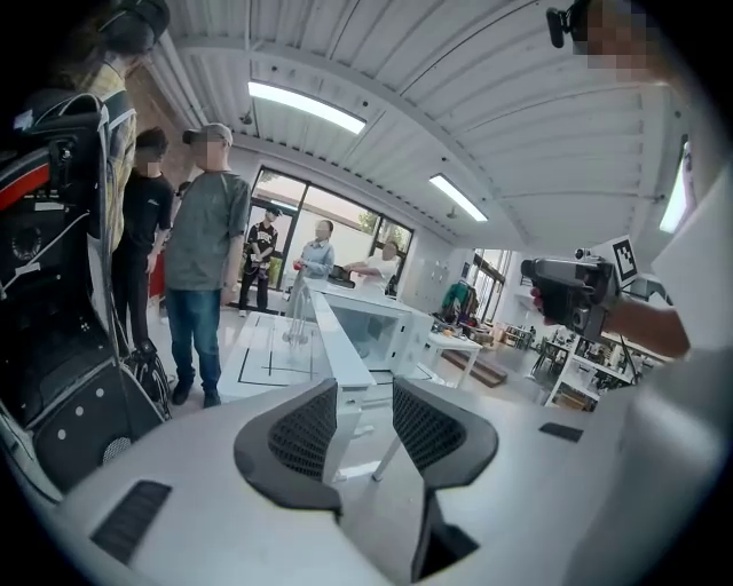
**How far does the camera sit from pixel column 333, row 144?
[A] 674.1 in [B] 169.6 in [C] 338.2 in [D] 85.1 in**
[D]

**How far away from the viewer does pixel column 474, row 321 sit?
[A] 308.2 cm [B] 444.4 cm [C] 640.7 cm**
[B]

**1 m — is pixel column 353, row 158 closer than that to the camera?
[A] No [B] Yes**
[A]

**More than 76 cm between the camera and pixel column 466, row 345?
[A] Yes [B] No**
[A]

